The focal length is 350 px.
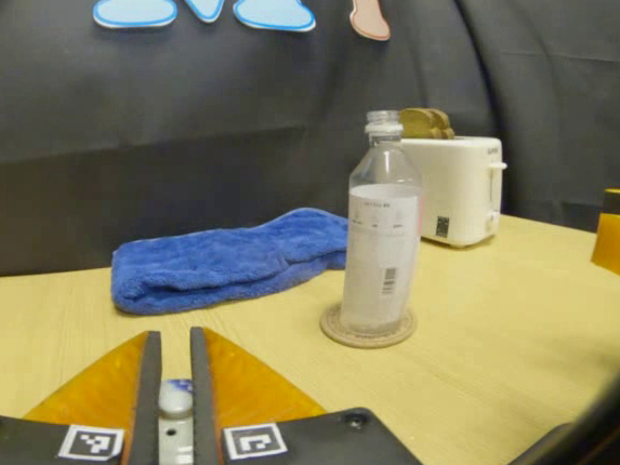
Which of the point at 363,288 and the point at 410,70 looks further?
the point at 410,70

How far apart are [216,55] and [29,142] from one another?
308mm

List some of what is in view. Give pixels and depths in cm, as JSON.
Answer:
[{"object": "bottle", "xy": [379, 238], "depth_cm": 26.2}, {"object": "small round lid knob", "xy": [173, 399], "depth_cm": 8.7}]

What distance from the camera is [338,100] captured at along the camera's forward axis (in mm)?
586

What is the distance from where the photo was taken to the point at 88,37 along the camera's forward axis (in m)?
0.317

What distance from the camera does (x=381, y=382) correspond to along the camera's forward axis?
9.50 inches

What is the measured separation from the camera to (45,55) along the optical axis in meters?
0.291

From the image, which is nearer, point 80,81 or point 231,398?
point 231,398

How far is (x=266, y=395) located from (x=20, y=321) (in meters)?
0.334

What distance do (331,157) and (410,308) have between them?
36.4 cm

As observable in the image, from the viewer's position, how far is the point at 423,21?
2.270 feet

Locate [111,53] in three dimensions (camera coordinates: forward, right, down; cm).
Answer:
(34.5, -24.6, -27.3)

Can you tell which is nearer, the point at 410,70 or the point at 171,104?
the point at 171,104

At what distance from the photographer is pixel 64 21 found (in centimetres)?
28.8

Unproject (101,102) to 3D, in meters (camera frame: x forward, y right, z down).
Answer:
(0.358, -0.263, -0.194)

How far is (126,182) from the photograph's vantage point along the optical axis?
0.414 m

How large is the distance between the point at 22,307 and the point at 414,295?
1.477 ft

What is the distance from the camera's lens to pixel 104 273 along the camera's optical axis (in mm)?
424
